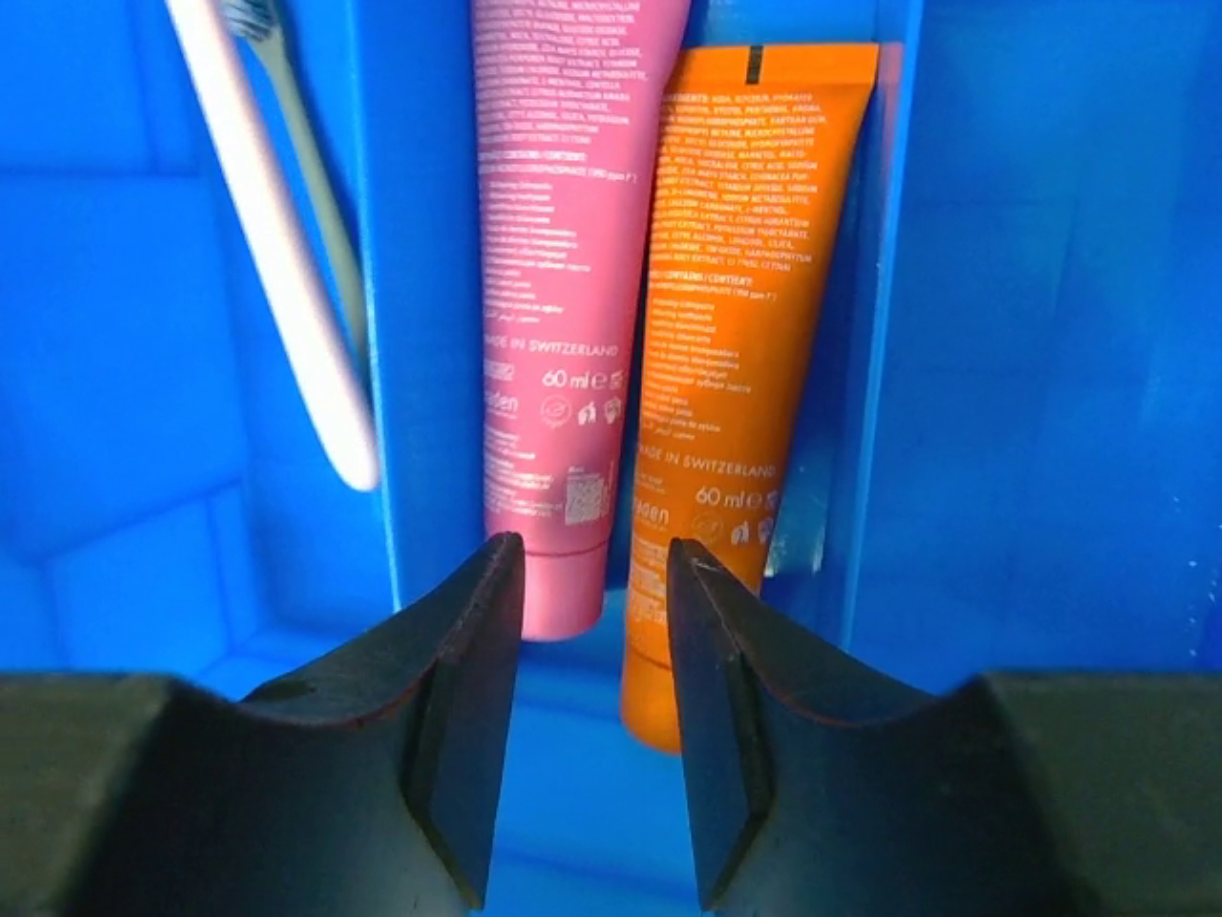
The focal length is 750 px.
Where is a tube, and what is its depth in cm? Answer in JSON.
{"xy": [760, 123], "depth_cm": 14.4}
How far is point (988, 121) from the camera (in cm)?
14.4
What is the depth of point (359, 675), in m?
0.078
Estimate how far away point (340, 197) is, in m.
0.178
